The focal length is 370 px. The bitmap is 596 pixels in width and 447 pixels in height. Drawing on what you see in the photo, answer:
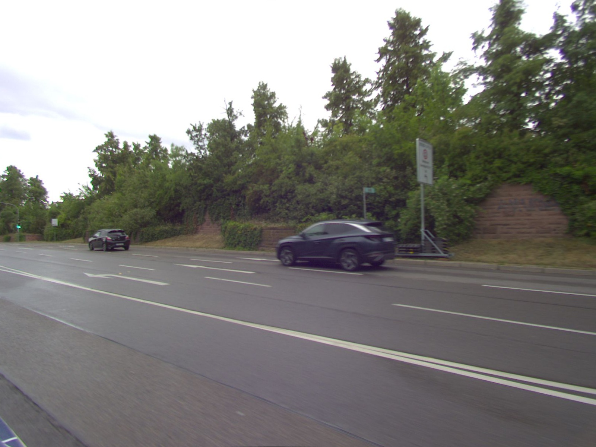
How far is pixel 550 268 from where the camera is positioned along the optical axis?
10770 mm

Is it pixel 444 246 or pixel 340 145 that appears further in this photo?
pixel 340 145

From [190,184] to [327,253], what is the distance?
17.7 meters

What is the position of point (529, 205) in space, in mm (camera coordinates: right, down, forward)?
(8320, -636, 13950)

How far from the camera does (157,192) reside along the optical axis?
29747 millimetres

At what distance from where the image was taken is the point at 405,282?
350 inches

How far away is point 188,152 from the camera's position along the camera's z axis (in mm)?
27650

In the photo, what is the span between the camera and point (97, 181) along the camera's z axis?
44.4 metres

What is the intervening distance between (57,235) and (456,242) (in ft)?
156

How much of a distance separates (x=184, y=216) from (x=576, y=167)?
79.3 feet

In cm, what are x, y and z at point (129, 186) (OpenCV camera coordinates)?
(-1587, -342, 3396)

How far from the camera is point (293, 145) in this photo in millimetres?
19850

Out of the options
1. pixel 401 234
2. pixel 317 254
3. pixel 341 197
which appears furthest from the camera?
pixel 341 197

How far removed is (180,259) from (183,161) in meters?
13.3

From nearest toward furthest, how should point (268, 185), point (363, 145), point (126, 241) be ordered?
point (363, 145) → point (268, 185) → point (126, 241)

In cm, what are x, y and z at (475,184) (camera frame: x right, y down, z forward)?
(685, -148, 1486)

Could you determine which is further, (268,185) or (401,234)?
(268,185)

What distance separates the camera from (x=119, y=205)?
109ft

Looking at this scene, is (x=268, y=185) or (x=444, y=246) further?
(x=268, y=185)

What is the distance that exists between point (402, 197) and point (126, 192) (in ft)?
83.4

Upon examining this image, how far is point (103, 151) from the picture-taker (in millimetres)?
44236

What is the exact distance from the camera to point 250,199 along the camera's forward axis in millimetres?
21679

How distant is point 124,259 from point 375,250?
11143 millimetres
